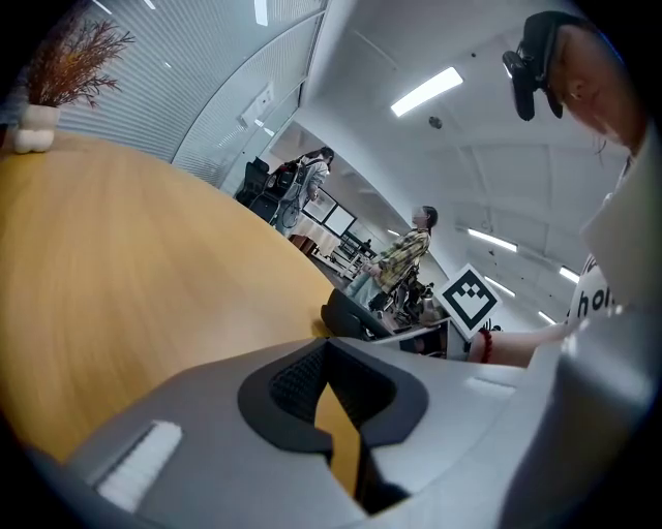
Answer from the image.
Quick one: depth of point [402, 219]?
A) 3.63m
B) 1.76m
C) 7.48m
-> A) 3.63m
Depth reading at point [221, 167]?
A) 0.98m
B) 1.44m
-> B) 1.44m
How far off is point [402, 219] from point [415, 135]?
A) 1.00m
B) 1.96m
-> B) 1.96m
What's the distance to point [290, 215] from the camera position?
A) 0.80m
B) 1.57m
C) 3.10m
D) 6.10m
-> B) 1.57m
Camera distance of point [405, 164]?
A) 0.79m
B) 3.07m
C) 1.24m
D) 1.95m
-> B) 3.07m
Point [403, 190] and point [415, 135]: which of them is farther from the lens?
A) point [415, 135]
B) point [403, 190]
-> B) point [403, 190]
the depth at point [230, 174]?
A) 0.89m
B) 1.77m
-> B) 1.77m
